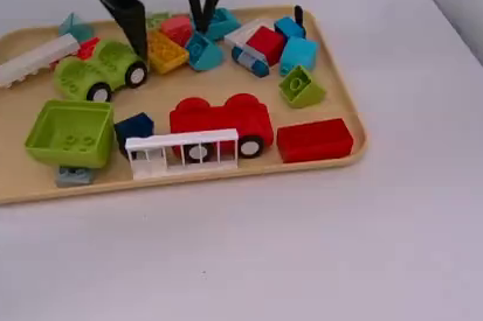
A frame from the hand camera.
> Can you estimate how long the long red brick is?
Options: 0.069 metres | 0.139 metres | 0.034 metres
0.069 metres
> How far away from the viewer does the red vehicle sit?
Options: 0.429 metres | 0.702 metres
0.429 metres
> 0.04 metres wide hole, the green tub pass or not
Options: Yes | No
No
> Give me the direct distance from the red vehicle at [221, 118] to the green tub at [71, 132].
Options: 0.246 metres | 0.139 metres | 0.079 metres
0.139 metres
